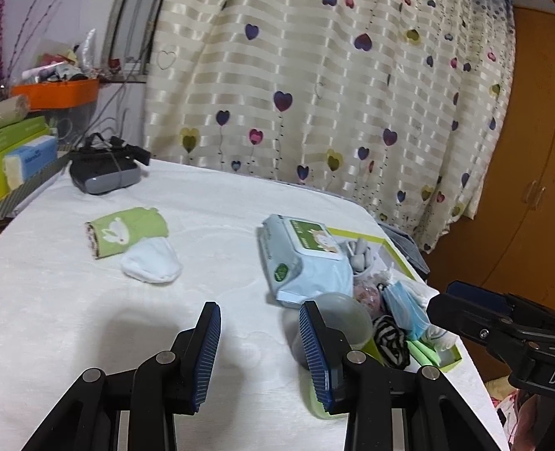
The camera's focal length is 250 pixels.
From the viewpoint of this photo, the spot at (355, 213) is 62.3 cm away.
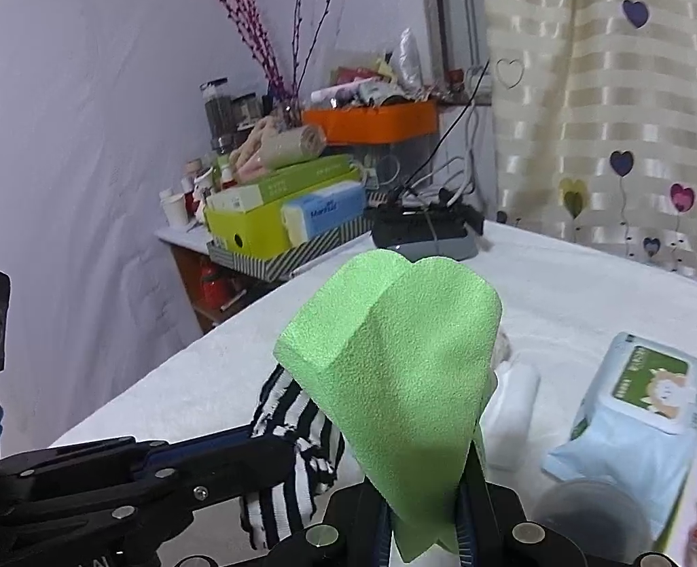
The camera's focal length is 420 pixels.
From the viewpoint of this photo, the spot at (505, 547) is 6.5 cm away.
